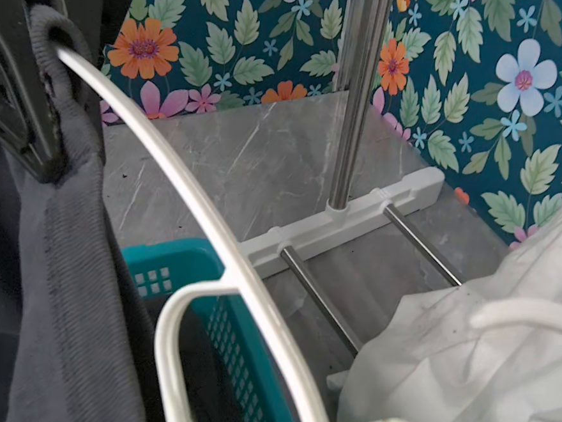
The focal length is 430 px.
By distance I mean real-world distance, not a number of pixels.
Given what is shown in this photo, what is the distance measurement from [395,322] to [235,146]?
1.168 feet

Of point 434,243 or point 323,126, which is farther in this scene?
point 323,126

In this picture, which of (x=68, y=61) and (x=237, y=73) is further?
(x=237, y=73)

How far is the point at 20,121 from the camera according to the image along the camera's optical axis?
0.146 metres

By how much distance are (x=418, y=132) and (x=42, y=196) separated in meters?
0.679

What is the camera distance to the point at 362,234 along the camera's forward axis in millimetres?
563

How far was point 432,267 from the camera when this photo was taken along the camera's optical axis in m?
0.539

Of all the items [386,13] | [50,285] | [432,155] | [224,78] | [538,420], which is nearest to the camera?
[50,285]

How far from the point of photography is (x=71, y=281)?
126mm

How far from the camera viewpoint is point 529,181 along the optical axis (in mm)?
557

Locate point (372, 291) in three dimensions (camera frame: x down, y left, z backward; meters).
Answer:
(0.091, -0.113, -0.508)

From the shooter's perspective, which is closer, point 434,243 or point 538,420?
point 538,420

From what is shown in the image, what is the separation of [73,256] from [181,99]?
691 mm

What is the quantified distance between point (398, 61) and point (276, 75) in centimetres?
22.7

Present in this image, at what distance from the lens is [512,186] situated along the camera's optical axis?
58.1 cm

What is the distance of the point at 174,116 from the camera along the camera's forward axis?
2.624 feet

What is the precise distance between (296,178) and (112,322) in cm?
53.7

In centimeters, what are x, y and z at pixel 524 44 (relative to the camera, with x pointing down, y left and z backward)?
(-19.5, -30.8, -53.0)

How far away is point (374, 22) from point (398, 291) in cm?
28.5

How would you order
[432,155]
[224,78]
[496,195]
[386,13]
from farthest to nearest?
1. [224,78]
2. [432,155]
3. [496,195]
4. [386,13]

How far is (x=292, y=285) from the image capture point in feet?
1.653

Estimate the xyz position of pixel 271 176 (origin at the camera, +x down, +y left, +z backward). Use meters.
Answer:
(-0.047, 0.010, -0.645)

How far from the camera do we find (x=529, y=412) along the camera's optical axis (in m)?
0.230
